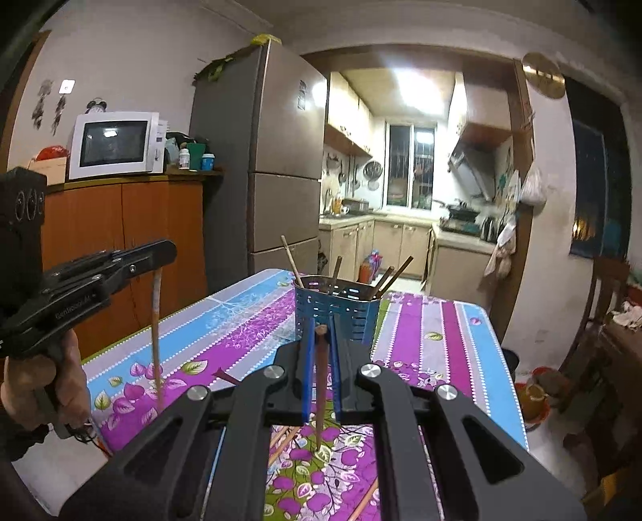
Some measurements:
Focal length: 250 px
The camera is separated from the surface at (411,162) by 3.26 meters.
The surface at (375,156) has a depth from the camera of 3.33 meters.
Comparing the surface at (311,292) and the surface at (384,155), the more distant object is the surface at (384,155).
